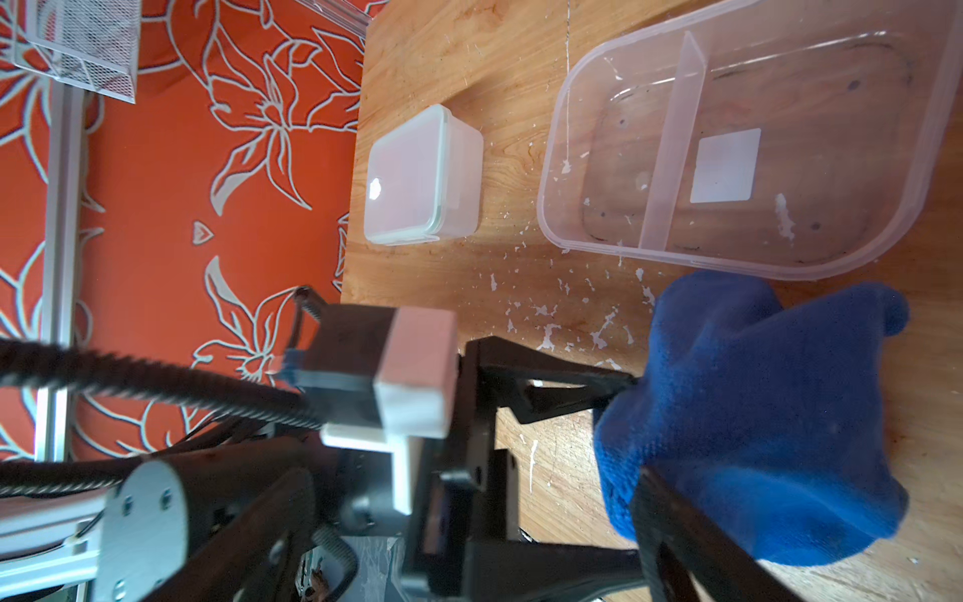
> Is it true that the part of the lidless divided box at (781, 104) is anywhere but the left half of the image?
Yes.
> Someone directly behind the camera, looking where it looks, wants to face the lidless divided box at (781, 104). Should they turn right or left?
Right.
